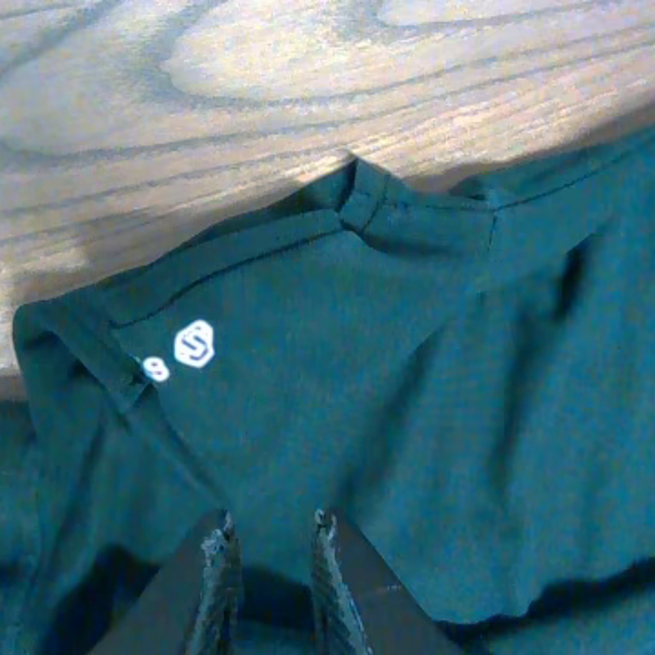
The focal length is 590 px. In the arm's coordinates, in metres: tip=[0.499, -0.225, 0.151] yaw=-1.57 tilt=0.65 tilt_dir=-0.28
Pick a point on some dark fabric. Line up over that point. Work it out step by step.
Dark fabric: pixel (528, 372)
Spot straight below the gripper: (197, 471)
Error right in the image ≈ 0.152 m
Error up in the image ≈ 0.044 m
Image right, in the arm's axes = (cos(yaw), sin(yaw)) = (cos(-1.57), sin(-1.57)) = (0.001, -1.000)
Image up, in the arm's axes = (-sin(yaw), cos(yaw)) = (1.000, 0.001)
Move = error right · image right + error up · image up = 0.152 · (0.001, -1.000) + 0.044 · (1.000, 0.001) = (0.044, -0.152) m
Goal = tip + move = (0.499, -0.225) + (0.044, -0.152) = (0.543, -0.377) m
Length of the move = √(0.044² + (-0.152)²) = 0.158 m
Already lined up (within 0.02 m)? 0.158 ≥ 0.02, so no
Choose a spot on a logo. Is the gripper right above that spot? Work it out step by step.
Logo: pixel (195, 335)
Spot straight below the gripper: (197, 471)
Error right in the image ≈ -0.003 m
Error up in the image ≈ 0.052 m
Image right, in the arm's axes = (cos(yaw), sin(yaw)) = (cos(-1.57), sin(-1.57)) = (0.001, -1.000)
Image up, in the arm's axes = (-sin(yaw), cos(yaw)) = (1.000, 0.001)
Move = error right · image right + error up · image up = -0.003 · (0.001, -1.000) + 0.052 · (1.000, 0.001) = (0.052, 0.003) m
Goal = tip + move = (0.499, -0.225) + (0.052, 0.003) = (0.551, -0.222) m
Length of the move = √(0.052² + 0.003²) = 0.052 m
Lined up (within 0.02 m)? 0.052 ≥ 0.02, so no
